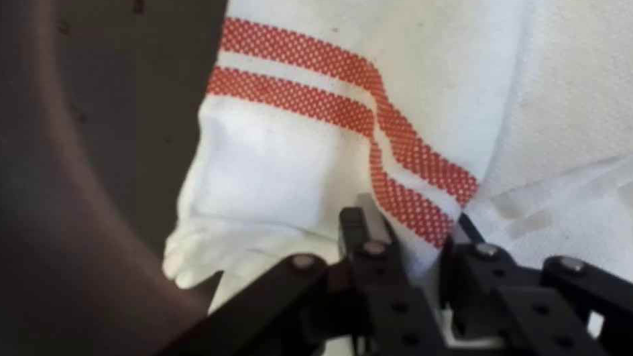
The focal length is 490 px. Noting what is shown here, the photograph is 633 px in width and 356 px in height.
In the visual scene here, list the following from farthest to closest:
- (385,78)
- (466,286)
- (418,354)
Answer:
1. (385,78)
2. (466,286)
3. (418,354)

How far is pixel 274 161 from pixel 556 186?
0.093 meters

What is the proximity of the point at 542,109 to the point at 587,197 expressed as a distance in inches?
1.42

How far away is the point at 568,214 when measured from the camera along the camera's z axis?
0.547 ft

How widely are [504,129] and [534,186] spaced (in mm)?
23

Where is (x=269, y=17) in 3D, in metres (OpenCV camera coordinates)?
(-0.015, -0.051, 0.156)

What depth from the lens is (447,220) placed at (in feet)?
0.486

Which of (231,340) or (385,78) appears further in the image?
(385,78)

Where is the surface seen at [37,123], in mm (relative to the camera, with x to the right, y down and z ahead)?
(-97, -19, 169)

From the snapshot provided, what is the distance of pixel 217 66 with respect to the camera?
0.531 ft

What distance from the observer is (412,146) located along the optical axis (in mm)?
147

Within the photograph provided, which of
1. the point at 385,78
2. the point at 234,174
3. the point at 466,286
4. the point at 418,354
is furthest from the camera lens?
the point at 234,174

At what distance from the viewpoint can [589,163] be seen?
6.18 inches

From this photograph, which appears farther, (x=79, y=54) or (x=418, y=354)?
(x=79, y=54)

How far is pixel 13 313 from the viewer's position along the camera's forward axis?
6.25 inches

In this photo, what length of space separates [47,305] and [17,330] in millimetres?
12

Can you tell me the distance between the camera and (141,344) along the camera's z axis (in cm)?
18.5

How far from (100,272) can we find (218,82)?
85 mm

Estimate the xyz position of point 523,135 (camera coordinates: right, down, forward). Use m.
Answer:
(0.065, -0.013, 0.155)

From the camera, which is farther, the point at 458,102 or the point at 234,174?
the point at 234,174

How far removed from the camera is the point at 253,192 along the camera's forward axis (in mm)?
173

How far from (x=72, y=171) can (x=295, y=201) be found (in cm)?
8.3

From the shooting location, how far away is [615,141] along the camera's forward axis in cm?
15.3
